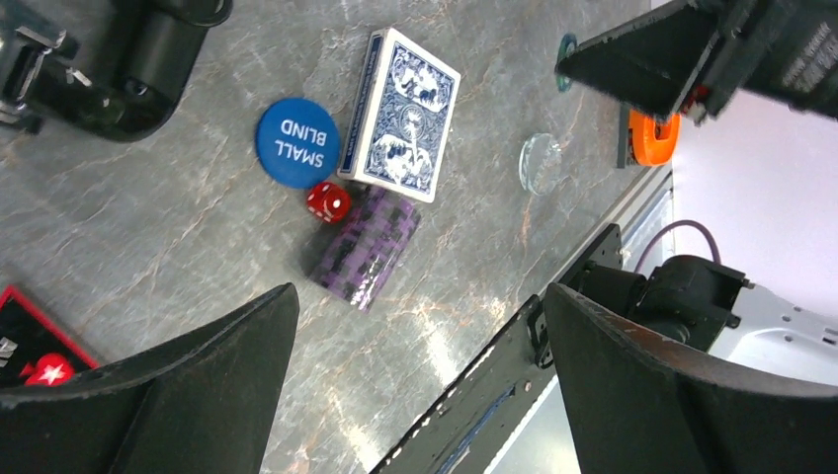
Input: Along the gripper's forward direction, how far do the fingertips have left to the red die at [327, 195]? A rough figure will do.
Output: about 3 inches
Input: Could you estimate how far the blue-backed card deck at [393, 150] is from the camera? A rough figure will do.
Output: about 10 inches
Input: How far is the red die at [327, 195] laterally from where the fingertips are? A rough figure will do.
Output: left 2 inches
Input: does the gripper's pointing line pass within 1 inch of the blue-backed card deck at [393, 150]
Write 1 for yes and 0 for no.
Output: 0
